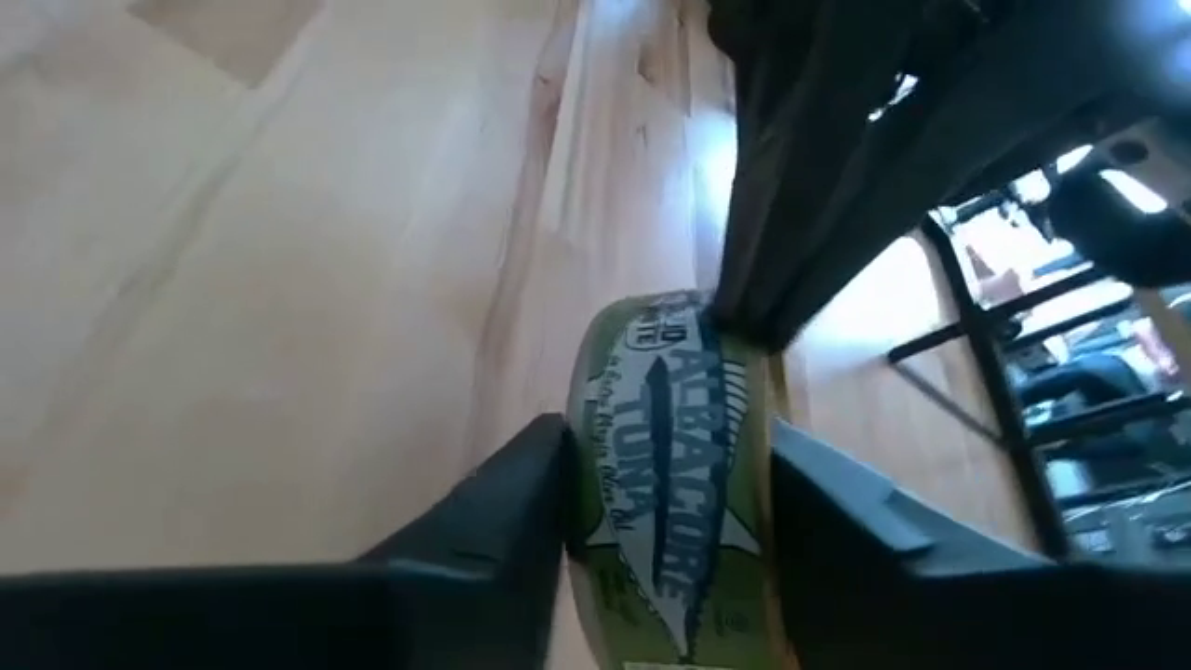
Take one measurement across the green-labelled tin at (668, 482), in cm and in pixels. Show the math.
True span ~ 2.6 cm
Endpoints: (577, 487), (758, 479)
Span in pixels = sqrt((758 - 577)**2 + (487 - 479)**2) = 181 px
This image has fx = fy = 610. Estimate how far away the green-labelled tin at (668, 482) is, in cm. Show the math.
Depth = focal length * true span / span in pixels = 610 * 2.6 / 181 = 8.8 cm
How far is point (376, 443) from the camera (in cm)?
14.8
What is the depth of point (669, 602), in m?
0.082
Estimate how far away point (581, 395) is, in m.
0.098
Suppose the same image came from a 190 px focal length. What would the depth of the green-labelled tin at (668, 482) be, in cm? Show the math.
Depth = focal length * true span / span in pixels = 190 * 2.6 / 181 = 2.7 cm
